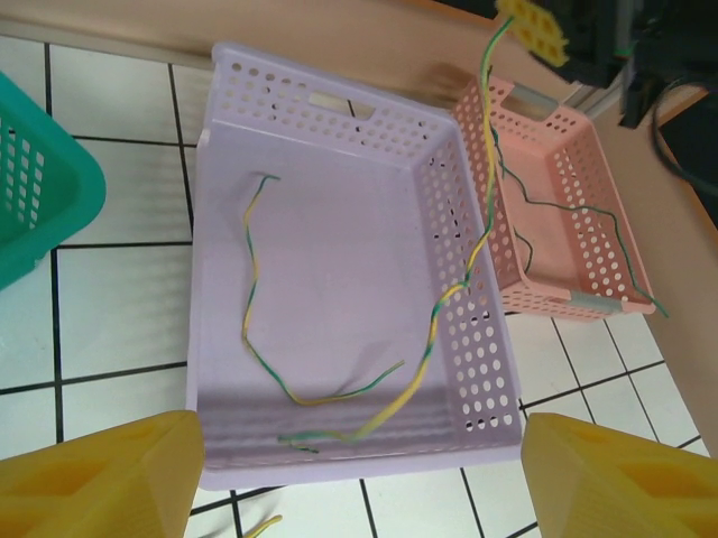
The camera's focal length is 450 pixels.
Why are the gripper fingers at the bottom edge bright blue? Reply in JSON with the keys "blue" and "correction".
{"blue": false, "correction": "The gripper fingers at the bottom edge are yellow, not blue."}
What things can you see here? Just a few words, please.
Plastic baskets, wires, yellow gripper fingers, tiled surface
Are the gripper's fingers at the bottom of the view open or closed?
The gripper is open, with its two fingers spread wide apart.
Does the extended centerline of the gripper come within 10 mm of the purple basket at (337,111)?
no
